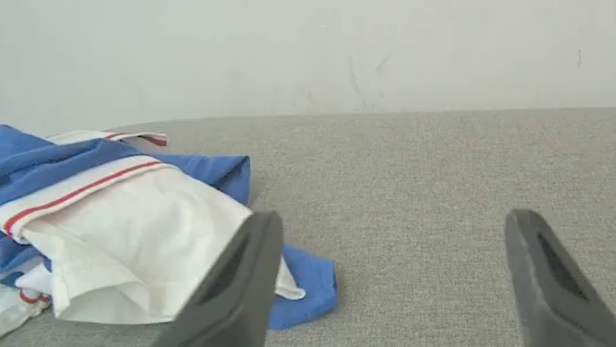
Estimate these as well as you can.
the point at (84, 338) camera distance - 323 millimeters.
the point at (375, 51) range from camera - 646 millimeters.
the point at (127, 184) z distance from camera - 327 millimeters.
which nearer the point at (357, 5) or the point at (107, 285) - The point at (107, 285).
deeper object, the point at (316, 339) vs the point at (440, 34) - The point at (440, 34).
